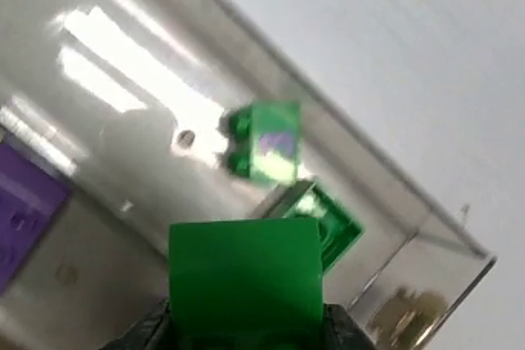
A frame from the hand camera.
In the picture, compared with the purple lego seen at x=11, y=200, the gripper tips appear lower.
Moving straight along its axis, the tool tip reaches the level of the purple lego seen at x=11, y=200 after 7.7 centimetres.
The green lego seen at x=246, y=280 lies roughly 2.1 centimetres from the fingertips.
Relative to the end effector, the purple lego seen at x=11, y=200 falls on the left.
